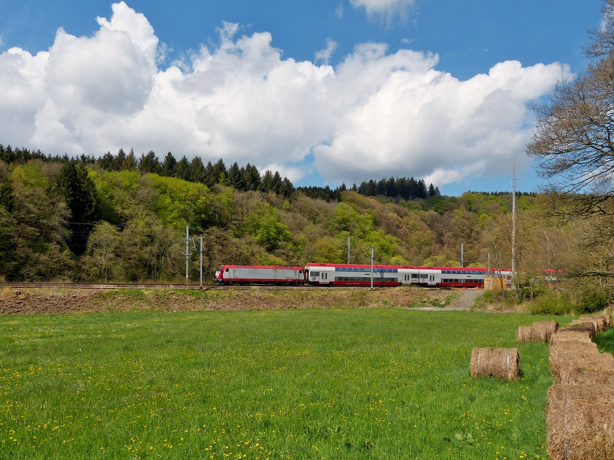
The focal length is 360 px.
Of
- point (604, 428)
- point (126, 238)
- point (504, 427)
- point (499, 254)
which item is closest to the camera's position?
point (604, 428)

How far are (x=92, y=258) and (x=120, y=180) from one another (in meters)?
18.7

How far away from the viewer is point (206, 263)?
65660mm

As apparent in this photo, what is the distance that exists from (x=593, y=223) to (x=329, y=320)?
16670 millimetres

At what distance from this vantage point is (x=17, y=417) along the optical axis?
7.01 m

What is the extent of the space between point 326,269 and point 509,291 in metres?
24.9

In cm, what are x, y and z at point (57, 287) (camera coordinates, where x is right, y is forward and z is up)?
(-2485, 3608, -571)

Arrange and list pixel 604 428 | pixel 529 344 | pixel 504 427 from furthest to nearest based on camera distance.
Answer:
1. pixel 529 344
2. pixel 504 427
3. pixel 604 428

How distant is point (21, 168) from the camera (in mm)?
52933

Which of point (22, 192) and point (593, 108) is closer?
point (593, 108)

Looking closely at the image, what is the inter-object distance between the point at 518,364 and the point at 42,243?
5586 cm

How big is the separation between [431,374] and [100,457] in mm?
7784

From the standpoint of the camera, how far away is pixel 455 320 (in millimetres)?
25773

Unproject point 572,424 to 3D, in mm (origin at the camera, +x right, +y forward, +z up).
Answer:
(3566, 4843, -2615)

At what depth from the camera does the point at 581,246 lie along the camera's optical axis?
1286cm

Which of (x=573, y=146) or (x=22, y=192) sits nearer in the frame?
(x=573, y=146)

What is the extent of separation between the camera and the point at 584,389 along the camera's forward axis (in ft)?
18.2

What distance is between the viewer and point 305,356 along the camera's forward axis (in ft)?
41.2

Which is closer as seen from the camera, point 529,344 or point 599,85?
point 599,85

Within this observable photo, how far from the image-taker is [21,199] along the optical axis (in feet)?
158

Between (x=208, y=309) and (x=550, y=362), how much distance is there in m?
33.8

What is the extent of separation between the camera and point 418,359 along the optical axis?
11.7 m

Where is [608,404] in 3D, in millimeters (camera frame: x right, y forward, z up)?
(4157, 4971, -2407)
